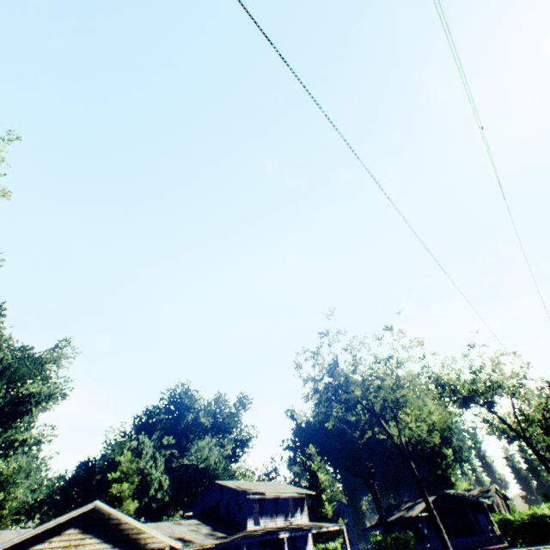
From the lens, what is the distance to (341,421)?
7269 cm

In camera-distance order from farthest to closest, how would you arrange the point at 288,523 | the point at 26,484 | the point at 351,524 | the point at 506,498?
the point at 351,524, the point at 26,484, the point at 506,498, the point at 288,523

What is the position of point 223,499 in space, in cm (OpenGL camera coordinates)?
(-600, -2638, -3228)

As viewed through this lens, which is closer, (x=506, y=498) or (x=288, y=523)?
(x=288, y=523)

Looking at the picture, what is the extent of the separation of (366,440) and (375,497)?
16.9 meters

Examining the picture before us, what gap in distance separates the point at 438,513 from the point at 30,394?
67852mm

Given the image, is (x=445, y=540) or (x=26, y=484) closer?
(x=445, y=540)

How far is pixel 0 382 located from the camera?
115 feet

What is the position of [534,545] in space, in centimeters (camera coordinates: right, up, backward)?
(2993, -3122, -3177)

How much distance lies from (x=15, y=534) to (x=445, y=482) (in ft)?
261

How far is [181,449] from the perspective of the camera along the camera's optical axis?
46750mm

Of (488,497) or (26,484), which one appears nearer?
(488,497)

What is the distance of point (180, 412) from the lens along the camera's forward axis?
53.3 m

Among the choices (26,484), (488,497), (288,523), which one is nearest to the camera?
(288,523)

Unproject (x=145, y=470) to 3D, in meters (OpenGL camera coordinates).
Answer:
(-18.96, -28.66, -40.31)

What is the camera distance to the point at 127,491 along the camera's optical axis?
116 feet

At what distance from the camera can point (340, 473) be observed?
3004 inches

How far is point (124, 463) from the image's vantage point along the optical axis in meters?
38.1

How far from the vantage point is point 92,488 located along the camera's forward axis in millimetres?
41500

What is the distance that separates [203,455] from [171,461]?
24.1 ft

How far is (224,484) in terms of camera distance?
106 ft

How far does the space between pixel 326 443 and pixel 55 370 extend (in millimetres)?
65448

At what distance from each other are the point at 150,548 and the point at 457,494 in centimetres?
4876
